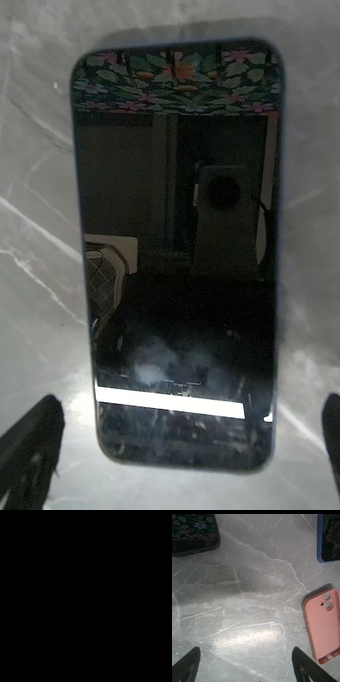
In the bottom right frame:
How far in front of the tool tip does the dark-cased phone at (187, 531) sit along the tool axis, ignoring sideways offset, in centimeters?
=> 8.4 centimeters more.
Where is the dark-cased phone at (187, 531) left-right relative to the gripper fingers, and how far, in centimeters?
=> I'd say 7.5 centimeters left.
